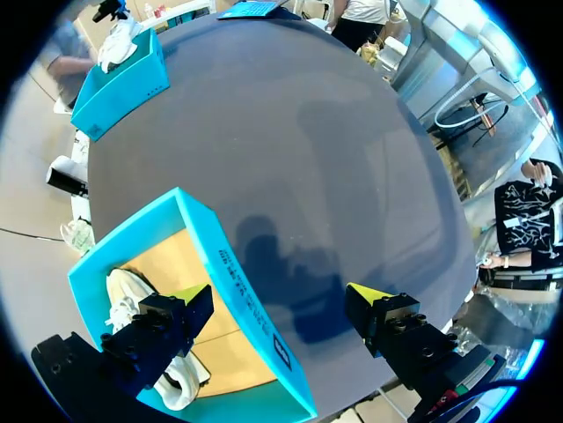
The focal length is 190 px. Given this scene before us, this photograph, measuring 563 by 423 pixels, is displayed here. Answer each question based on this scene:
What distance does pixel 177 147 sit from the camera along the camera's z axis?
0.338 metres

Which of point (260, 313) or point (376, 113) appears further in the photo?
point (376, 113)

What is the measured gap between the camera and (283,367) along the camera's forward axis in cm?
18.2

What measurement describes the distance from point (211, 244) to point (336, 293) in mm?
242

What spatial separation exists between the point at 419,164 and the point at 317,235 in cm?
35.5

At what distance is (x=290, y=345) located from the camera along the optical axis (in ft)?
0.959

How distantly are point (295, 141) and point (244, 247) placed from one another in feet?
0.753

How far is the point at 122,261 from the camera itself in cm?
26.7

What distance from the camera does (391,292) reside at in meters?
0.324

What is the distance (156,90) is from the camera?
345mm

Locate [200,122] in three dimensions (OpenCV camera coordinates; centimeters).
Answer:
(-17.8, -20.7, 35.2)

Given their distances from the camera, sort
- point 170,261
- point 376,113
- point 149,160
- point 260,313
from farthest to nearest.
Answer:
point 376,113
point 149,160
point 170,261
point 260,313

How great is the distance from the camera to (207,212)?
26.9cm

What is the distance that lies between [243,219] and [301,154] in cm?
17.0

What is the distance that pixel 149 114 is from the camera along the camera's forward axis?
13.74 inches

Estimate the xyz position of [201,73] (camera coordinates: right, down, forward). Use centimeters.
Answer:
(-22.5, -40.5, 38.0)

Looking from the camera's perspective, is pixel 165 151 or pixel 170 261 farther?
pixel 165 151

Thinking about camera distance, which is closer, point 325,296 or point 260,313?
point 260,313

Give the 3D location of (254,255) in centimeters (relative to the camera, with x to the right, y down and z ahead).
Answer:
(-4.4, 6.9, 31.7)

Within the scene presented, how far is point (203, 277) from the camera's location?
29.8 cm

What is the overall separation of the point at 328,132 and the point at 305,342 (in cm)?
43.4

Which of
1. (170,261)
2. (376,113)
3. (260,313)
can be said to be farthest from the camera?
(376,113)

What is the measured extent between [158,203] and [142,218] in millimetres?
35
